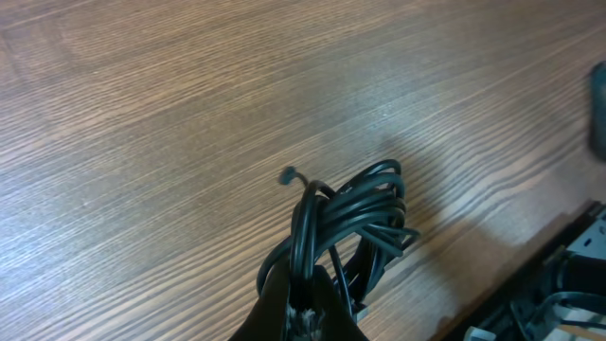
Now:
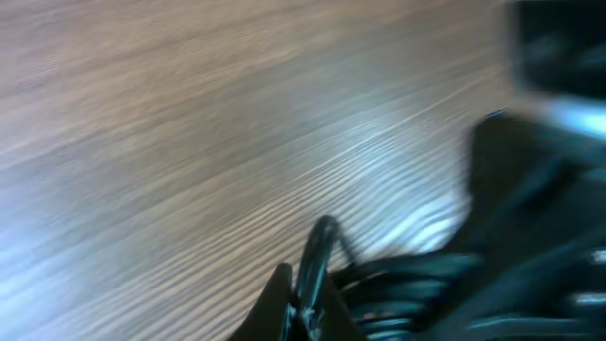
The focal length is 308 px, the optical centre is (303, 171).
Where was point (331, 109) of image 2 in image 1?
[416, 77]
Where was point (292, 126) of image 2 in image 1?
[382, 91]
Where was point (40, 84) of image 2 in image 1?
[172, 42]
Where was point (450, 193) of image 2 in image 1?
[517, 163]
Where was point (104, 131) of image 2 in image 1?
[225, 87]
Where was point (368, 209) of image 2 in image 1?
[445, 173]
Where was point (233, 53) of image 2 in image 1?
[332, 19]
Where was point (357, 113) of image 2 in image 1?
[439, 81]
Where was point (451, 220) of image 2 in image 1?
[514, 188]
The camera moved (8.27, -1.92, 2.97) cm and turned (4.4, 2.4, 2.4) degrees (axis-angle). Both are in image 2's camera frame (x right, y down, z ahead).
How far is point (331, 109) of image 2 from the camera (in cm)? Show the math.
Same point in image 1: (416, 77)
Lens distortion: small
Without the rotation = (416, 77) rotated by (-4.4, -2.4, -2.4) degrees = (396, 99)
Disparity in x = 396 - 331 = 65 px
Pixels from centre = 396 - 303 = 93 px
Depth = (focal length * move right - pixels from centre * move ahead) / disparity = (308 * 8.27 - 93 * 2.97) / 65 = (2547.16 - 276.21) / 65 = 2270.95 / 65 = 34.9 cm
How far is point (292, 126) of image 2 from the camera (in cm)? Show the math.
Same point in image 1: (382, 91)
Lens distortion: small
Without the rotation = (382, 91) rotated by (-4.4, -2.4, -2.4) degrees = (364, 114)
Disparity in x = 364 - 292 = 72 px
Pixels from centre = 364 - 303 = 61 px
Depth = (focal length * move right - pixels from centre * move ahead) / disparity = (308 * 8.27 - 61 * 2.97) / 72 = (2547.16 - 181.17) / 72 = 2365.99 / 72 = 32.9 cm
